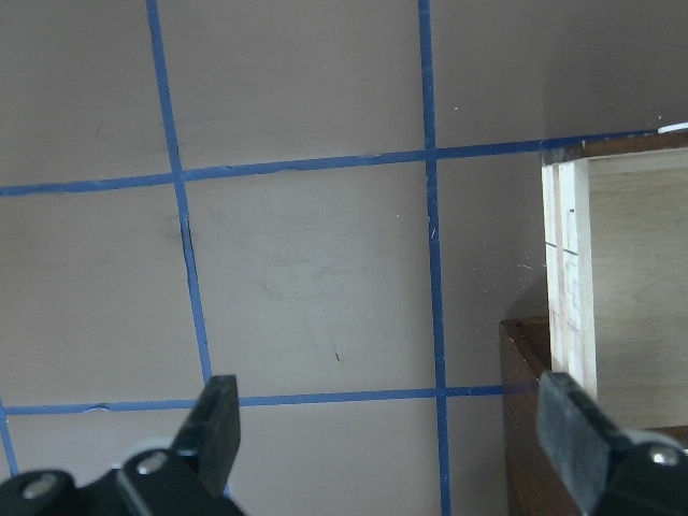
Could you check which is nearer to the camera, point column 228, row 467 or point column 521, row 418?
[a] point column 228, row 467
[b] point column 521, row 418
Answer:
a
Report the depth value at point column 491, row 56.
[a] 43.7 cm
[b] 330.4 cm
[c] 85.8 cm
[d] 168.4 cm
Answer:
a
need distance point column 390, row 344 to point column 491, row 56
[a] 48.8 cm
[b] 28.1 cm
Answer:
b
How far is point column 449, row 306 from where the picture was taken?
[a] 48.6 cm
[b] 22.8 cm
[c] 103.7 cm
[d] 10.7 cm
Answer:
a
